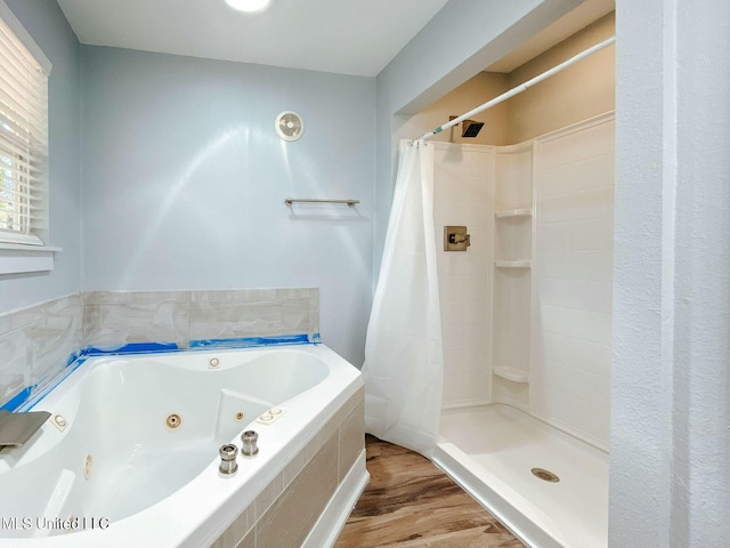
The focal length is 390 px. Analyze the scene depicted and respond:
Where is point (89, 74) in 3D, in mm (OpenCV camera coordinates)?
(-1536, -1110, 2188)

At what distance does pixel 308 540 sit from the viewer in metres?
1.34

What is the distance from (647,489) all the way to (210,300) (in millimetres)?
2200

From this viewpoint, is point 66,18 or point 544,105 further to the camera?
point 544,105

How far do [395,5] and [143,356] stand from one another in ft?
7.26

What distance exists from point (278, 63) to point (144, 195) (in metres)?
1.13

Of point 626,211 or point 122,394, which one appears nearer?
point 626,211

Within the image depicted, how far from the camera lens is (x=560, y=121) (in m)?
2.38

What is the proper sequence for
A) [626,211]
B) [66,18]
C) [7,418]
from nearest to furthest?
[626,211]
[7,418]
[66,18]

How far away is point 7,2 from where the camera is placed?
53.9 inches

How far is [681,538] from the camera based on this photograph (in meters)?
0.72

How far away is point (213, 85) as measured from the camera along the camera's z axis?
2.35 metres

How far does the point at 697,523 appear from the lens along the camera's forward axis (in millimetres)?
699

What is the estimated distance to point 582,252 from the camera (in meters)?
2.21

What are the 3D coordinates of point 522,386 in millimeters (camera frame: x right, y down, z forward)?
(1063, 756, 2641)

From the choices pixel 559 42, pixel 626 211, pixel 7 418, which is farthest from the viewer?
pixel 559 42

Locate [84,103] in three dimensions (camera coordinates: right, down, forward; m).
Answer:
(-1.55, -0.95, 2.18)

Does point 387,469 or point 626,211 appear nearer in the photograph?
point 626,211

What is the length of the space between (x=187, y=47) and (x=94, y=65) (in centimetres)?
53

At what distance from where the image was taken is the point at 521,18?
54.1 inches

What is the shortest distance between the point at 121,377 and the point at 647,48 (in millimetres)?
2380

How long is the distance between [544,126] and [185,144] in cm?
221

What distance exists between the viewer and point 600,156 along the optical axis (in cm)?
212
